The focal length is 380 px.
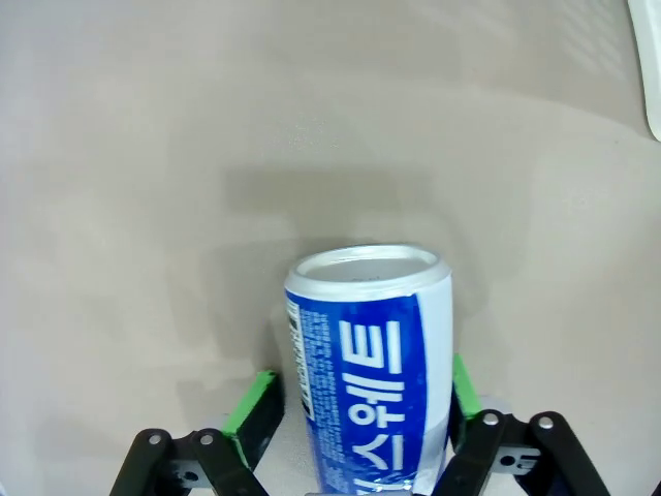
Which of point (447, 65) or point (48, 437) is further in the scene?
point (48, 437)

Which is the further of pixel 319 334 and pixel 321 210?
pixel 321 210

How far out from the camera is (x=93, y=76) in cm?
12.4

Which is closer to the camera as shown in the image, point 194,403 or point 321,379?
point 321,379

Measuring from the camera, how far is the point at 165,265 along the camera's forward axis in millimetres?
139

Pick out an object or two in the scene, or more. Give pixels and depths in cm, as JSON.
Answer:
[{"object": "can", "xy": [371, 381], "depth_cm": 9.1}]

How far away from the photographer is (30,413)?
0.539 feet

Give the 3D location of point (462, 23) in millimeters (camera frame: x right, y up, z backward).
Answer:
(53, 88, -113)

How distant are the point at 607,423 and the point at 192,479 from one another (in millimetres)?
202

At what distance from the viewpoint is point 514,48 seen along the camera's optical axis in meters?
0.114

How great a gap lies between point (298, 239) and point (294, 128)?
39 millimetres

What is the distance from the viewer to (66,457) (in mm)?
169

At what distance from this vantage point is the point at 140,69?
12.3cm

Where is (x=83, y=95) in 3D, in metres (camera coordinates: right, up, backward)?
(-0.100, 0.069, -0.125)

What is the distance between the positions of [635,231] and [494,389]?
3.81 inches

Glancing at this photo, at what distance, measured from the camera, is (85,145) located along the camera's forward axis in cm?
13.0

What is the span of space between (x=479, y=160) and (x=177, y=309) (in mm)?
129

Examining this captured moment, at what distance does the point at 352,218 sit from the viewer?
13.1cm
